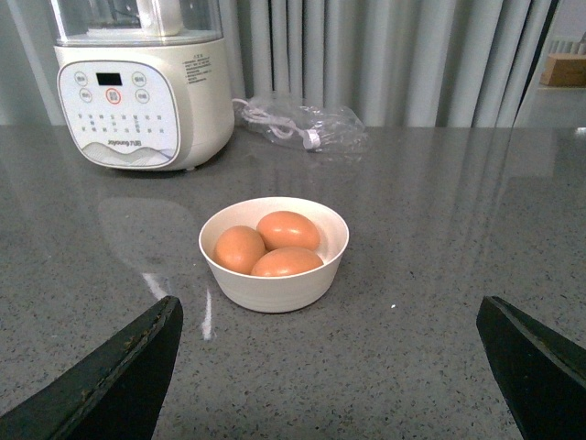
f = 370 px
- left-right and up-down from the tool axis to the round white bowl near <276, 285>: 21 mm left, then 92 mm down
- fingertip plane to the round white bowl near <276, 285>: 120 mm
